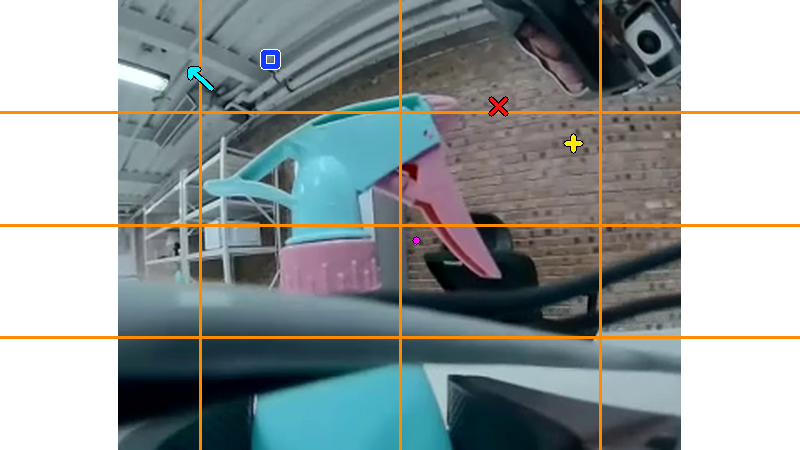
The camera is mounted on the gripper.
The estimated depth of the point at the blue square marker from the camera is 2.09 m.
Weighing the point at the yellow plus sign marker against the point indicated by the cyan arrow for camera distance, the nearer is the point at the yellow plus sign marker.
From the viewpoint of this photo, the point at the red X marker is 1.63 m away.
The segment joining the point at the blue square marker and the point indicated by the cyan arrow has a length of 0.83 m.
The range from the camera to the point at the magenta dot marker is 1.80 m.
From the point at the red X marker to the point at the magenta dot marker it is 1.07 m.
